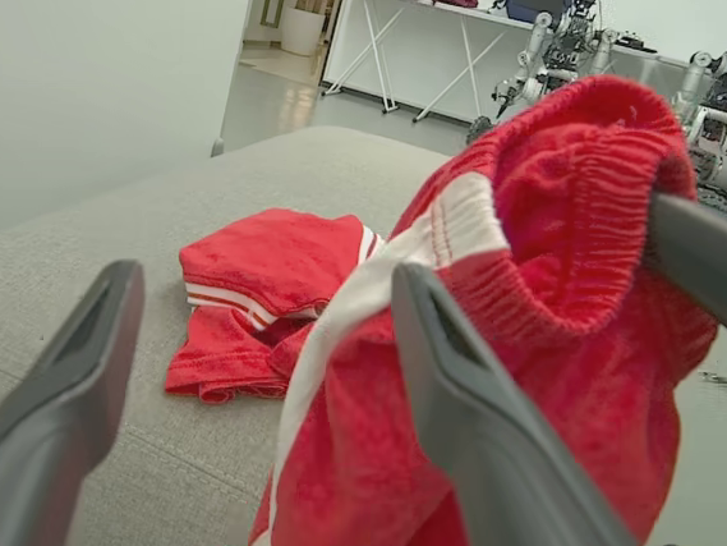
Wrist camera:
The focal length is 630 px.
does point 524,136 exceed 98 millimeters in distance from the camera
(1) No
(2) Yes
2
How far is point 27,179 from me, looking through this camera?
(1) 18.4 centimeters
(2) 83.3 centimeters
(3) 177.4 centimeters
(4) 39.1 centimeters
2
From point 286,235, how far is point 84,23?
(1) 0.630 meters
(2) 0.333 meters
1
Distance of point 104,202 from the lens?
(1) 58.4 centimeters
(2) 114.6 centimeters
1
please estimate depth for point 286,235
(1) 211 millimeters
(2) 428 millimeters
2
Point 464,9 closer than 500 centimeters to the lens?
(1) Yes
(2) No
1
